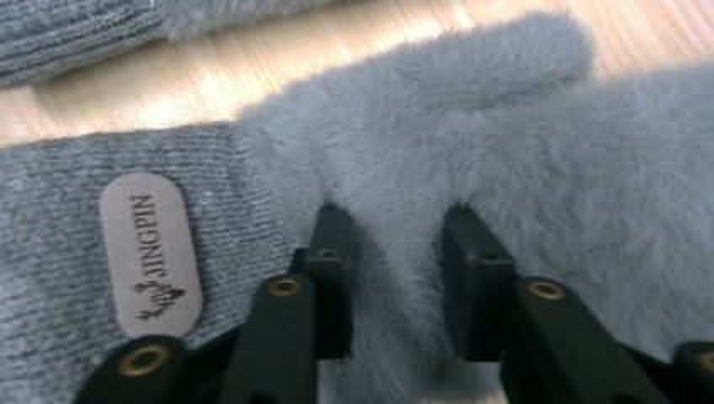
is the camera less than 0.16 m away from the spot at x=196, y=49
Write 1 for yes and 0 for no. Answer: 1
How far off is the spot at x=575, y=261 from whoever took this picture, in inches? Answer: It's 3.8 in away.
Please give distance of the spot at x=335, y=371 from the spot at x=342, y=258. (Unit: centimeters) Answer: I get 3.4 cm.
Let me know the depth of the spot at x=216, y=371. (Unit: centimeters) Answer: 6.3 cm from the camera.
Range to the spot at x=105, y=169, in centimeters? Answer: Close to 10.1 cm.
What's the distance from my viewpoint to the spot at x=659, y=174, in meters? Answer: It's about 0.096 m away.
